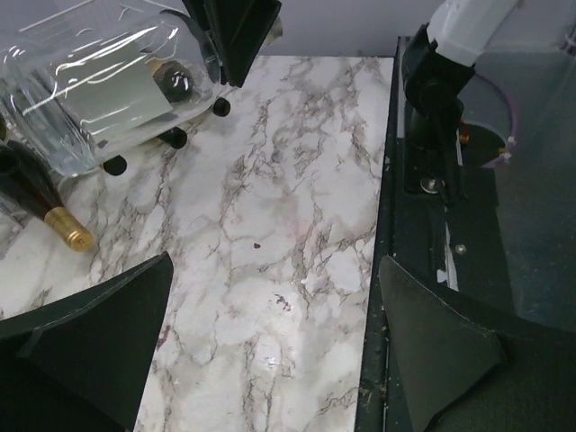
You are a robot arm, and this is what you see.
| the surface at <289, 322> z-depth (centimetres) | 37 |
| distance from the surface at <311, 334> to the surface at <4, 267> (centimetres) | 41 |
| nearest to cam (the surface at <128, 365>|the surface at <274, 403>) | surface at <128, 365> |
| 3D dist the surface at <289, 322> to the surface at <204, 245> (centimetres) | 15 |
| point-to-point distance the surface at <274, 403>–the surface at <128, 365> (centimetres) | 25 |
| farthest of the surface at <311, 334> and the surface at <290, 24> | surface at <290, 24> |
| depth to the surface at <4, 267> (centimetres) | 45 |
